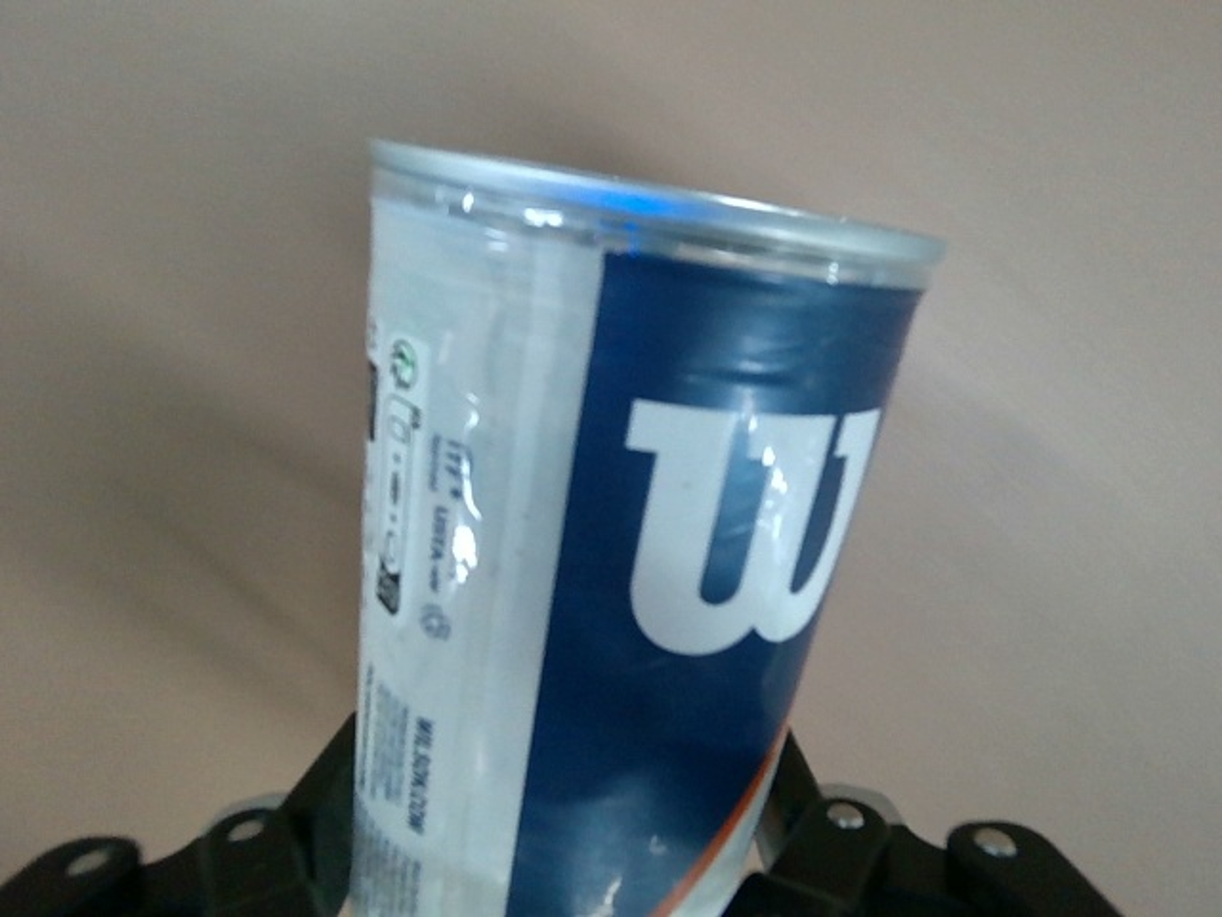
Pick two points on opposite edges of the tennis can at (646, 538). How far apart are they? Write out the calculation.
Physical size: about 6.4 cm
Opposite edges: (364, 529), (841, 545)
Size in the image = sqrt((841 - 364)^2 + (545 - 529)^2) = 477 px
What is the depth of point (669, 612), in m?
0.089
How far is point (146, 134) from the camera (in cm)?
23.1
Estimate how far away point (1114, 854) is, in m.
0.245
